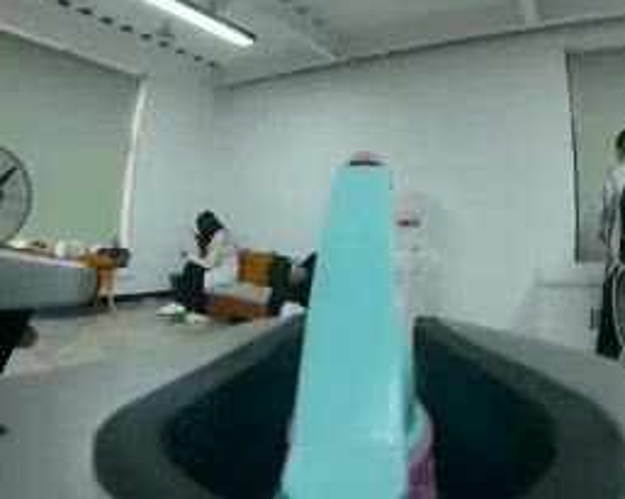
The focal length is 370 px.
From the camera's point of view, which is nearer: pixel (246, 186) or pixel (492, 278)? Pixel (492, 278).
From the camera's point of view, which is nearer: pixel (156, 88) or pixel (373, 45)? Pixel (373, 45).
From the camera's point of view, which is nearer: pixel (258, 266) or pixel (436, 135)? Pixel (436, 135).
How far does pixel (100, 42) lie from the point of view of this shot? Around 318 cm.
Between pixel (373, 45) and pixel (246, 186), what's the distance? Around 212 cm.
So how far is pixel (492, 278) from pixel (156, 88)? Around 391 cm.
